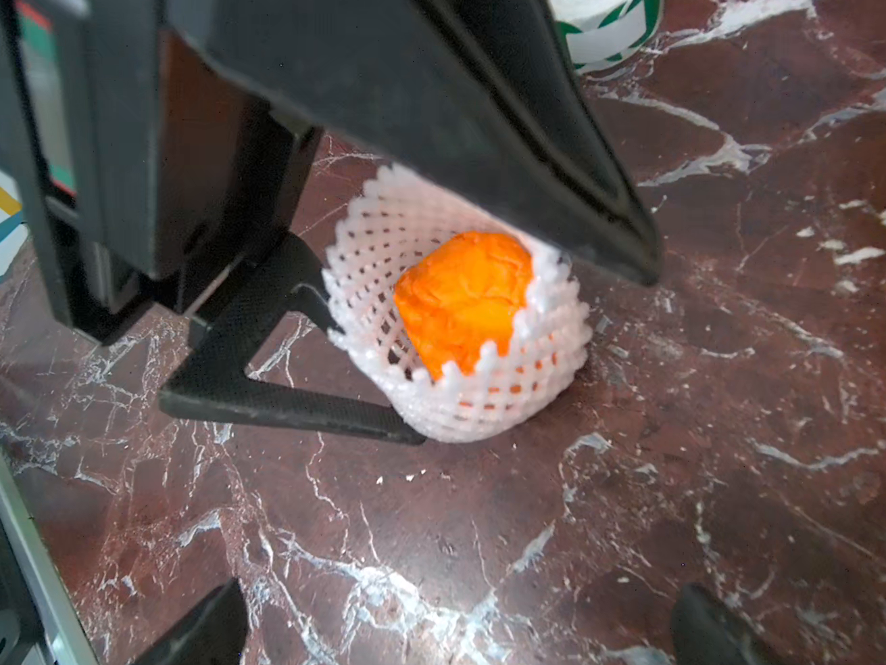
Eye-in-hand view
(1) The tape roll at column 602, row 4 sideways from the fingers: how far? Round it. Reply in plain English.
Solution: The side offset from the fingertips to the tape roll at column 602, row 4 works out to 0.06 m right.
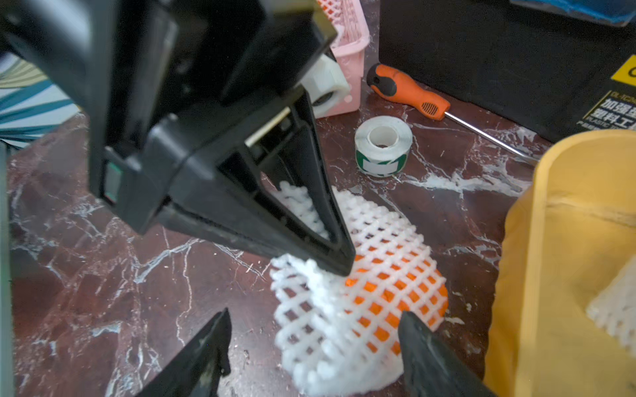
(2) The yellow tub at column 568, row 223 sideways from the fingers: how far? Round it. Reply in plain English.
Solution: The side offset from the fingertips to the yellow tub at column 568, row 223 works out to 0.20 m right.
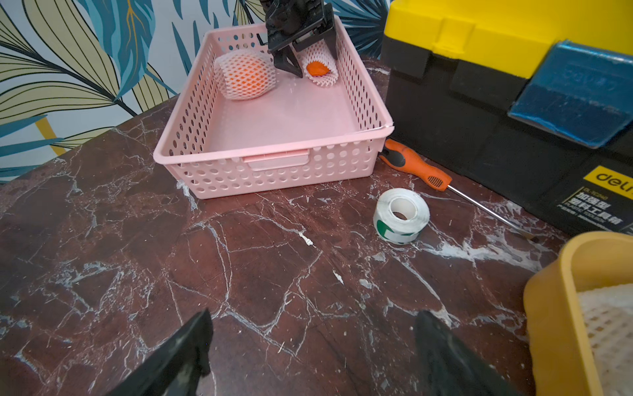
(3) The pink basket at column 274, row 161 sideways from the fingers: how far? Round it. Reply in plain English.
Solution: The side offset from the fingertips to the pink basket at column 274, row 161 works out to 0.04 m left.
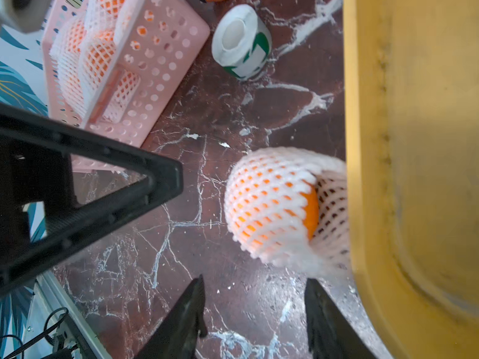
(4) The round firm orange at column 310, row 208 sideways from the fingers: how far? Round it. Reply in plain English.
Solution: The side offset from the fingertips to the round firm orange at column 310, row 208 works out to 0.03 m right.
